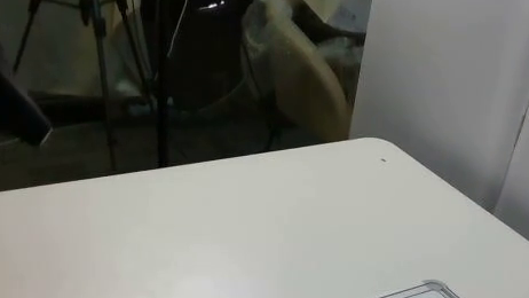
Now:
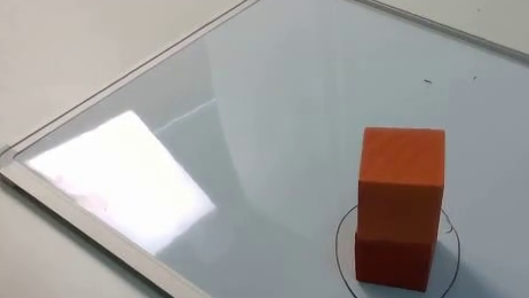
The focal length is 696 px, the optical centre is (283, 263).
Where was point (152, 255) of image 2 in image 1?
out of view
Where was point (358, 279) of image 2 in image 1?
out of view
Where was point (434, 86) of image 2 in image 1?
out of view
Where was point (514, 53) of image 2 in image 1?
out of view
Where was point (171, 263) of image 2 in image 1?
out of view
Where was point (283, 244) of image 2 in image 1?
out of view
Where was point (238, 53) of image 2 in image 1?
out of view
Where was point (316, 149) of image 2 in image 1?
out of view
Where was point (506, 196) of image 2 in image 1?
out of view
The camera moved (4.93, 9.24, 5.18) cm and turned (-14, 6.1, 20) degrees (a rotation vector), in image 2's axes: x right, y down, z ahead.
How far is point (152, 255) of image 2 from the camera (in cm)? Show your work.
Match in image 1: out of view, so can't triangulate
Depth by eye ≈ 51.4 cm
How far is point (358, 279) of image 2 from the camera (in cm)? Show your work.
Match in image 1: out of view, so can't triangulate
Depth by eye ≈ 47.8 cm
